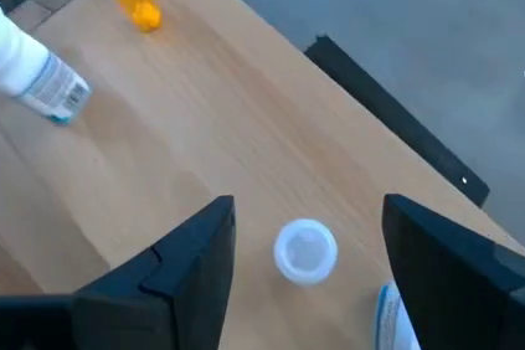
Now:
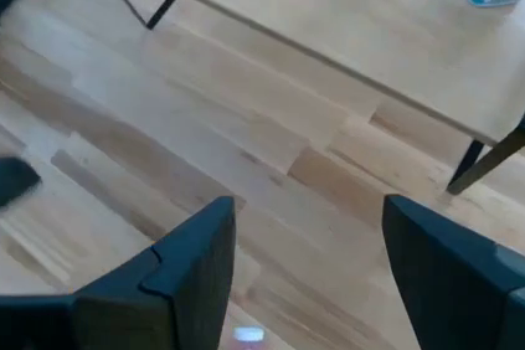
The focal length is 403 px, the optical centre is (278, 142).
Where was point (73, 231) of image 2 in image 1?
out of view
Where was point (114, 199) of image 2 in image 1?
out of view
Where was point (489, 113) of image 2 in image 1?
out of view
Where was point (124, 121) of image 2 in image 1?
[12, 252]
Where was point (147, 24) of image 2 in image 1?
hidden
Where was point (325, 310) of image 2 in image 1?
out of view
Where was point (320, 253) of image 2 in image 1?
out of view
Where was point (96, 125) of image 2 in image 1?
out of view
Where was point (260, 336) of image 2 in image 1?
out of view
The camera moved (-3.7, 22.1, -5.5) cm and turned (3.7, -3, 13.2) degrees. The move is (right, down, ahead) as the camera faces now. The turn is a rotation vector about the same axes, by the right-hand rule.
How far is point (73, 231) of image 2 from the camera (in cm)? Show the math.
Match in image 1: out of view, so can't triangulate
Depth by eye ≈ 43.2 cm
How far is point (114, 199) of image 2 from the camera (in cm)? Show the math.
Match in image 1: out of view, so can't triangulate
Depth by eye ≈ 43.5 cm
